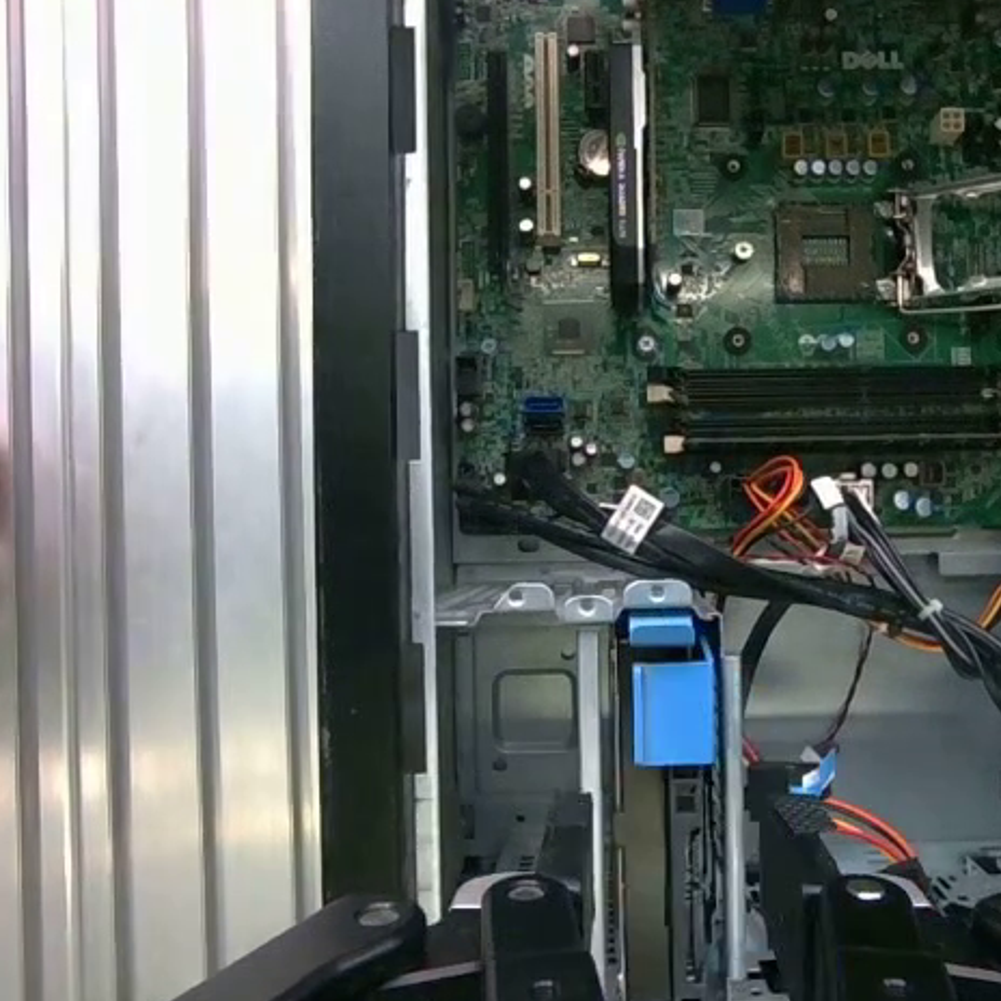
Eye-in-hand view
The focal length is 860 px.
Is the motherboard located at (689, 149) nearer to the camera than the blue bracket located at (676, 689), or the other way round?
blue bracket

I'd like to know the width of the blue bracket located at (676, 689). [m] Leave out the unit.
0.02

